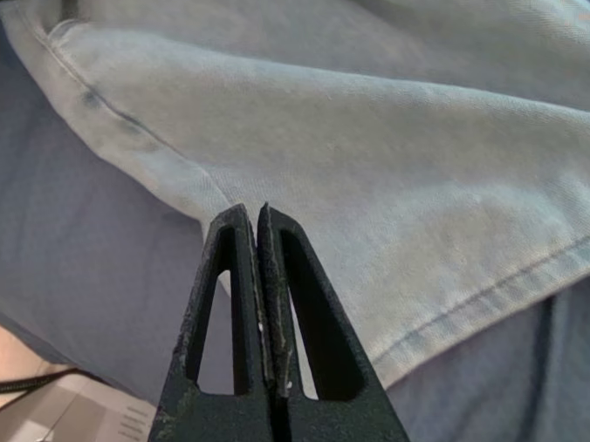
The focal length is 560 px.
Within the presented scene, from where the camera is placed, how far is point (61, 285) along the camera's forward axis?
39.4 centimetres

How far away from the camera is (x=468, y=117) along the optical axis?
0.369 metres

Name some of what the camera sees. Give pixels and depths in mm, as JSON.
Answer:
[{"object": "leg hem", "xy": [560, 259], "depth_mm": 345}]

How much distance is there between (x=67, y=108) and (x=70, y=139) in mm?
25

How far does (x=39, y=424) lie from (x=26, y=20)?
53.8cm

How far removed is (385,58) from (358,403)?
343 mm

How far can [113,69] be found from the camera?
1.269 ft

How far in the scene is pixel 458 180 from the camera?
1.212 feet

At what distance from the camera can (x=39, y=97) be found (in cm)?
41.4

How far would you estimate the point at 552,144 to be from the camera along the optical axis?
1.192 ft

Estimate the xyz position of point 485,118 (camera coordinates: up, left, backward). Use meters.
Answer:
(0.063, -0.115, -0.367)

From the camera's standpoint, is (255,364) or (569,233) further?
(569,233)

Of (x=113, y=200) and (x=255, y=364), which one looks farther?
(x=113, y=200)

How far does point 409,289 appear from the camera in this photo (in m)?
0.356

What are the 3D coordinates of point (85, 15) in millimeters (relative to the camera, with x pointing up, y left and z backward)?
(159, 161, -414)

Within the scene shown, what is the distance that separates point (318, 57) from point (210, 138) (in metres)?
0.090

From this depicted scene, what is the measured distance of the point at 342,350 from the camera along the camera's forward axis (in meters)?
0.096
